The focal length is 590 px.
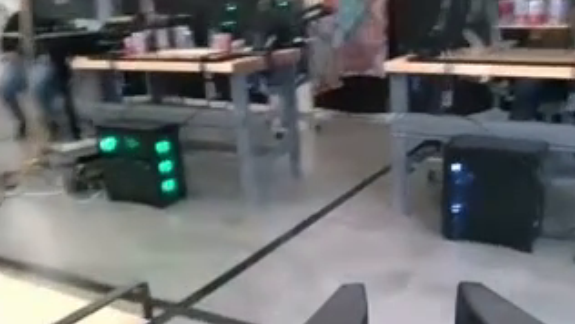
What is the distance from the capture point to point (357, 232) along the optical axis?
3.215 metres

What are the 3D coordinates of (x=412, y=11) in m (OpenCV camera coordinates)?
(0.808, -0.955, 3.839)

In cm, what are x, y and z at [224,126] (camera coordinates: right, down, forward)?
(-46.9, -26.2, 470.7)

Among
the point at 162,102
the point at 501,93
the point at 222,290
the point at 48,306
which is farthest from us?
the point at 162,102

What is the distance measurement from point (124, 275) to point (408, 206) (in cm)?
163.6

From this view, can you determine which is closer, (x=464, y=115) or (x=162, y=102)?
(x=464, y=115)

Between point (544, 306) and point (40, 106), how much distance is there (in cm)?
378.9

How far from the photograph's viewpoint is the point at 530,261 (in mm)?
2639

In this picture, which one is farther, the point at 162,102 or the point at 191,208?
the point at 162,102

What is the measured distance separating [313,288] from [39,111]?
9.557ft

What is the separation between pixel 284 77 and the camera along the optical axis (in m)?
4.353

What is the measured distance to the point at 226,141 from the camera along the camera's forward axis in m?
5.100

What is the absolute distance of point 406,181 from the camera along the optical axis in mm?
3592

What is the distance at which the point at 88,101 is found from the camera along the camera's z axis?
460.0 centimetres

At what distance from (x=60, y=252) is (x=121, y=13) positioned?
1990 millimetres

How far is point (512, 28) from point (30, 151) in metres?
3.582

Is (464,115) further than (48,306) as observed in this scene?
Yes

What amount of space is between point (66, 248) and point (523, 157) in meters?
2.544

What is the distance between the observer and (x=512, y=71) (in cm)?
273.2

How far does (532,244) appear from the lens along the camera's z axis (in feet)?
9.237

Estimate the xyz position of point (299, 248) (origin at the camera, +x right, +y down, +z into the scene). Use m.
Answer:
(0.068, 0.454, 3.080)

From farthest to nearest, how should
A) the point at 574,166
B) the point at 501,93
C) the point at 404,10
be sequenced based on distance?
the point at 404,10, the point at 501,93, the point at 574,166

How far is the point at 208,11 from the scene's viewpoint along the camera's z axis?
4.519 m
